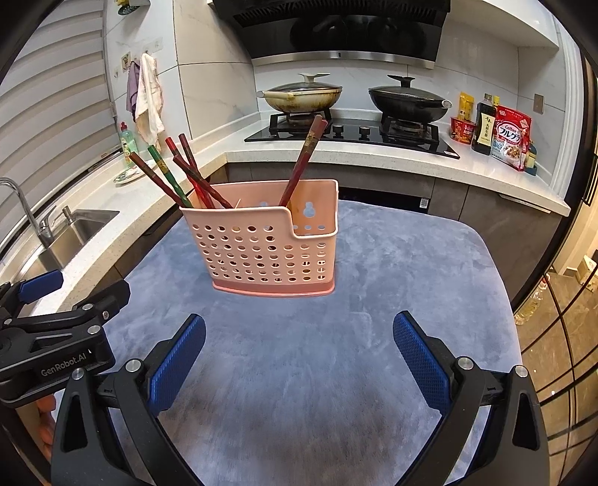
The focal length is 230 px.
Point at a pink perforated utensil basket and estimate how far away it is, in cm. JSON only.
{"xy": [256, 250], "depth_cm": 27.0}
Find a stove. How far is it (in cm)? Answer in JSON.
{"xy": [389, 132], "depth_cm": 73.5}
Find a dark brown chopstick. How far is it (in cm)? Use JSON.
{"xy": [133, 156], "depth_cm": 17.8}
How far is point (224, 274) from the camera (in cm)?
31.2
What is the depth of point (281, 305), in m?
0.311
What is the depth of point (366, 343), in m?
0.260
